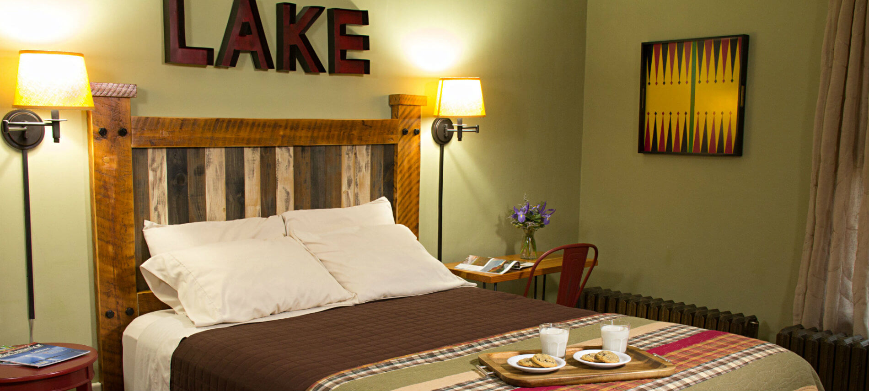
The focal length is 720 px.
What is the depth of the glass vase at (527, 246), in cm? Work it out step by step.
Opposite edges: (529, 228), (528, 259)
True size ≈ 18.2 cm
Size in the image = √((529 − 528)² + (259 − 228)²) = 31 px
Distance = focal length × true size ÷ size in the image = 720 × 18.2 ÷ 31 = 422.7 cm
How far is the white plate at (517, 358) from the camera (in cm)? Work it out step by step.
Opposite edges: (506, 360), (564, 366)
True size ≈ 16.6 cm
Size in the image = √((564 − 506)² + (366 − 360)²) = 58 px
Distance = focal length × true size ÷ size in the image = 720 × 16.6 ÷ 58 = 206.1 cm
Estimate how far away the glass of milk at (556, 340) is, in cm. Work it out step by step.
Opposite edges: (557, 323), (557, 357)
True size ≈ 10.0 cm
Size in the image = 357 − 323 = 34 px
Distance = focal length × true size ÷ size in the image = 720 × 10.0 ÷ 34 = 211.8 cm
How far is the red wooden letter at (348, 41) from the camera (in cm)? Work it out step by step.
Opposite edges: (347, 9), (348, 74)
True size ≈ 31.9 cm
Size in the image = √((348 − 347)² + (74 − 9)²) = 65 px
Distance = focal length × true size ÷ size in the image = 720 × 31.9 ÷ 65 = 353.4 cm
